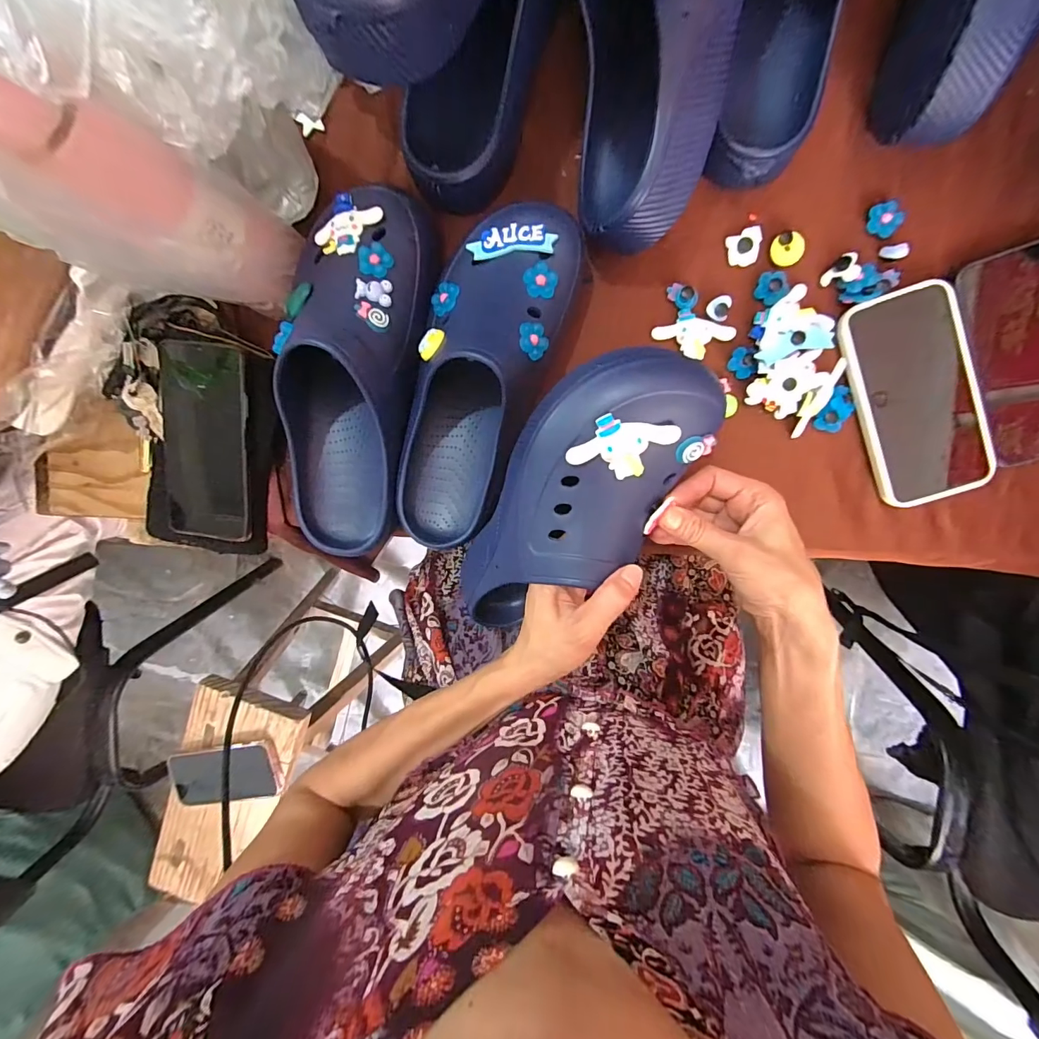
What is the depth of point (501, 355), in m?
0.30
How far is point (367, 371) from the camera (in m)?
0.30
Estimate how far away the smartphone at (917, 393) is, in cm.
35.1
